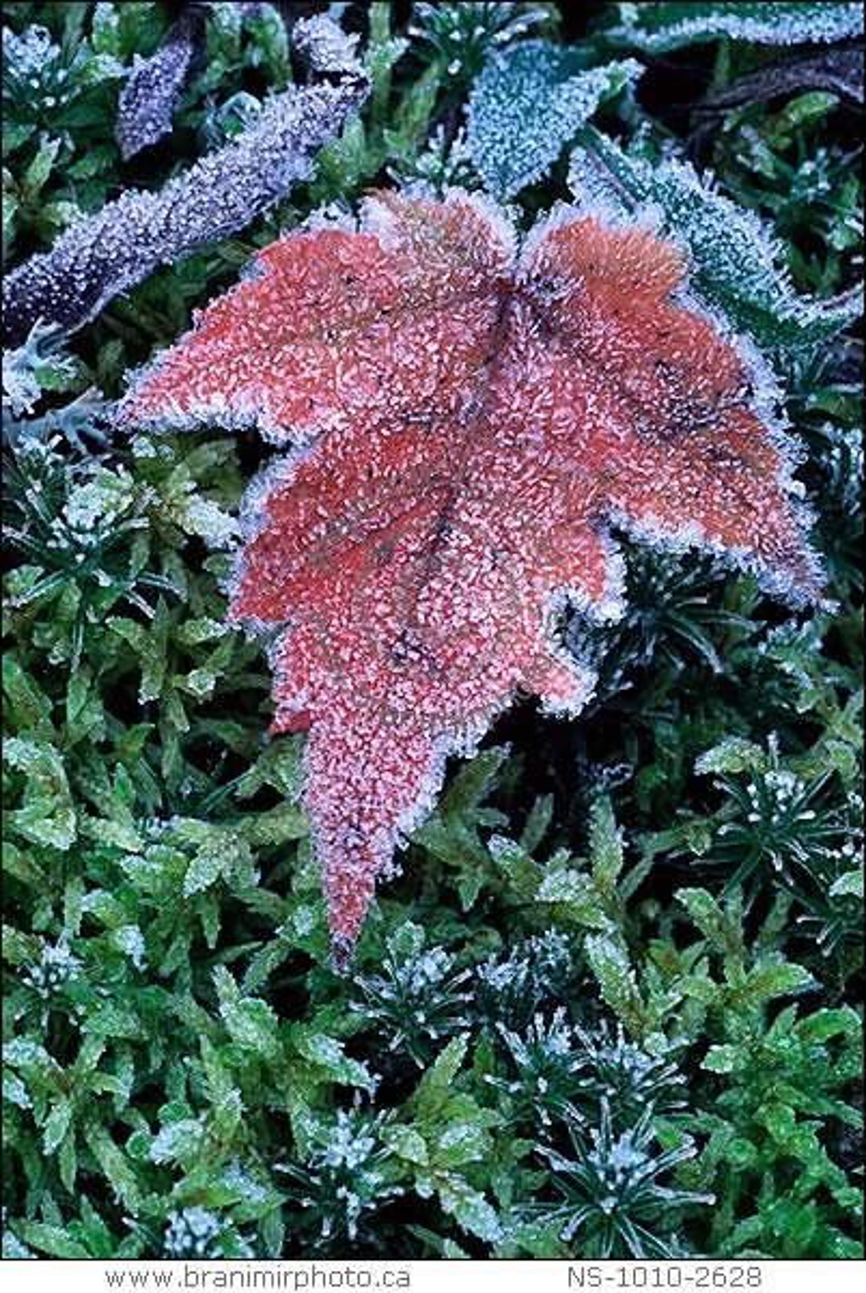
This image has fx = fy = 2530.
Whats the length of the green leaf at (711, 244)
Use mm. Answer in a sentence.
Lengthwise, the green leaf at (711, 244) comes in at around 29 millimetres.
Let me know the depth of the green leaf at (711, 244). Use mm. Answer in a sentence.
By my estimate, the green leaf at (711, 244) is 232 millimetres from the camera.
